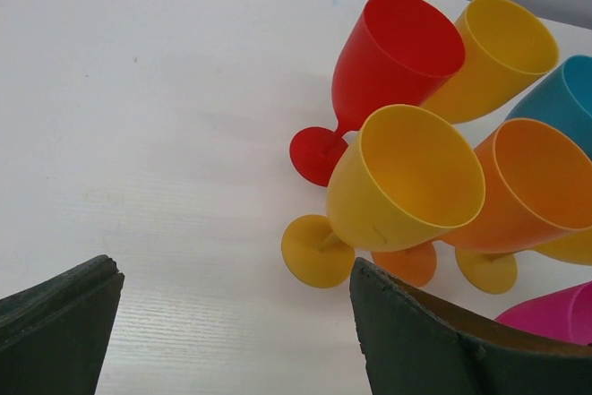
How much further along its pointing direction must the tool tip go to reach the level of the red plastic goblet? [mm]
166 millimetres.
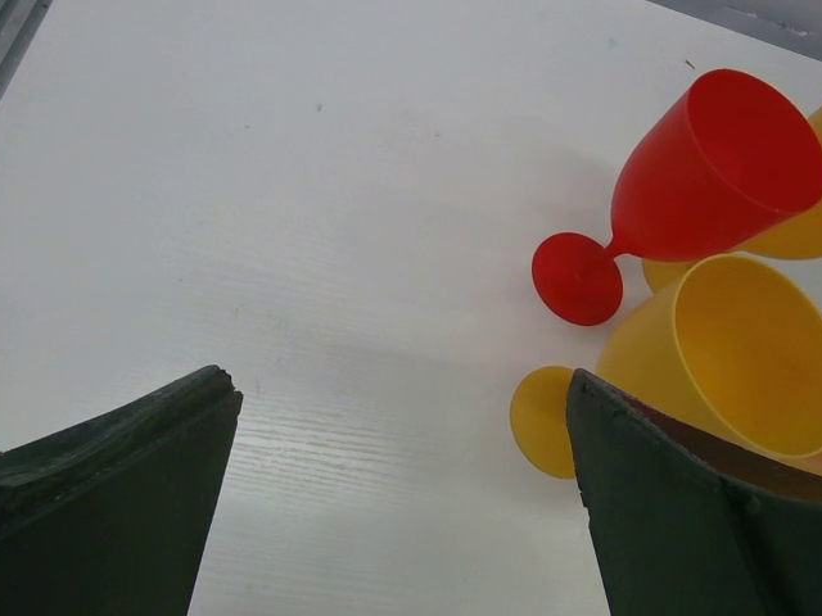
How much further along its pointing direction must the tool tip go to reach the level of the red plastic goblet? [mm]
133 millimetres.
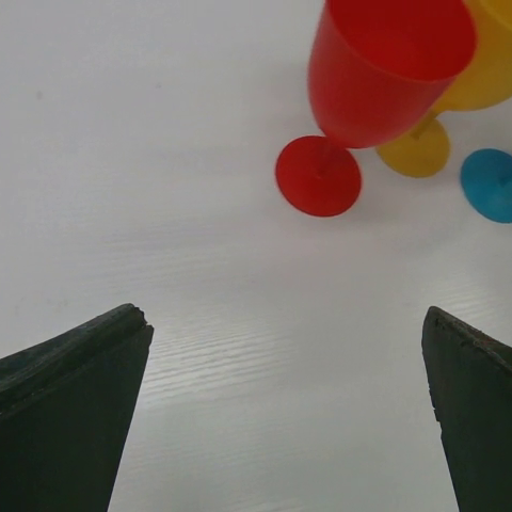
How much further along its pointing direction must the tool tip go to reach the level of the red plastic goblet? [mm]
191 millimetres.
